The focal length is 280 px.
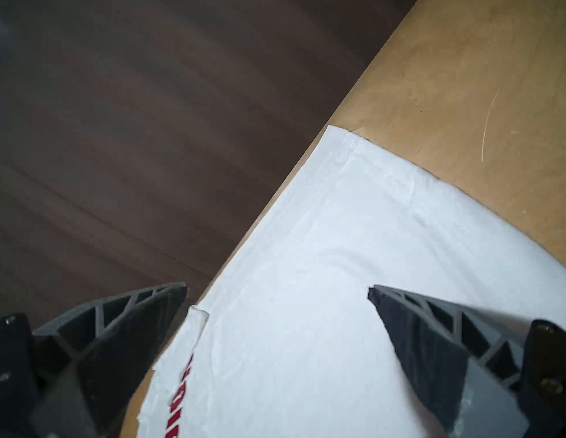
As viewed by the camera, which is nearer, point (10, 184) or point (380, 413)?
point (380, 413)

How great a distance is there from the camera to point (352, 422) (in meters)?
0.15

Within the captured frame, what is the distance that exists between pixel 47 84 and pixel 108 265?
0.74 meters

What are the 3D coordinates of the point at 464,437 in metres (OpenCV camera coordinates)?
(0.044, 0.053, 0.056)

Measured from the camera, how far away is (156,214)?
1.04 m

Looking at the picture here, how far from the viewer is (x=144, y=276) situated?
117.4 centimetres

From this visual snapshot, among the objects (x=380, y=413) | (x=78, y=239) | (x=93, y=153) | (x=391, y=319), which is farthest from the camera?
(x=78, y=239)

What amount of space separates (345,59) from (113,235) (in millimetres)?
1086

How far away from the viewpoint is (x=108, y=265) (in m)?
1.14

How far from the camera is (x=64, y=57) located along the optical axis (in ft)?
2.49

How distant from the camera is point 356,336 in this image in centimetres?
18.3

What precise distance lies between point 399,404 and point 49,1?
1.27m

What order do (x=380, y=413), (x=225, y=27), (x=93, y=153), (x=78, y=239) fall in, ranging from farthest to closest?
(x=78, y=239)
(x=93, y=153)
(x=225, y=27)
(x=380, y=413)

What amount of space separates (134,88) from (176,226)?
514 millimetres

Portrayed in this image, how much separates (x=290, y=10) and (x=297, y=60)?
0.495 ft

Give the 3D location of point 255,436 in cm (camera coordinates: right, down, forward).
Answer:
(-2.1, 17.8, 21.0)

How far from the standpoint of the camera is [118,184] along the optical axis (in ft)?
3.19

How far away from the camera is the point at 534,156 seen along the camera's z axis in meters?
0.13

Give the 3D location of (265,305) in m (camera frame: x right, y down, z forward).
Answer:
(-0.019, 0.098, 0.312)

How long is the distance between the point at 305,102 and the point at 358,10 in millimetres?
331

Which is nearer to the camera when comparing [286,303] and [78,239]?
[286,303]

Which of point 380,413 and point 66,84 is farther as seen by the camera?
point 66,84

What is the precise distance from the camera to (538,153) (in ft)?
0.43
